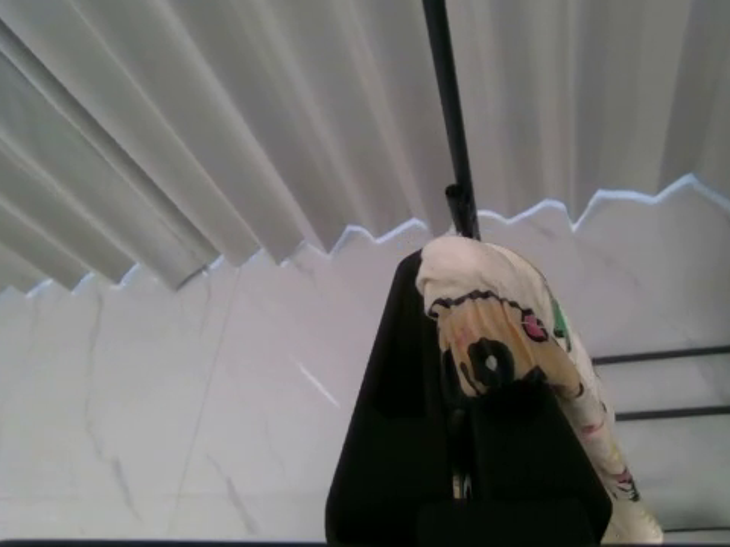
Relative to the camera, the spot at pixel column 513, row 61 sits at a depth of 43.6 in.
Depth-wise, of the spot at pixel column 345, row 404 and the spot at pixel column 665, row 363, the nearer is the spot at pixel column 665, row 363.
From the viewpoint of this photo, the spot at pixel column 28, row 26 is 41.8 in away.
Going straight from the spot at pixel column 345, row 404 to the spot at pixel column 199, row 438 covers 17.1 in.
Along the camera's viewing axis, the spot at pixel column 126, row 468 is 55.6 in out.
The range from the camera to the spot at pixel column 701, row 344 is 44.1 in.
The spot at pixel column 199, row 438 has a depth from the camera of 54.9 in.
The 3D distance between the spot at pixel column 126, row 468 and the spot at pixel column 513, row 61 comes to 57.9 in.
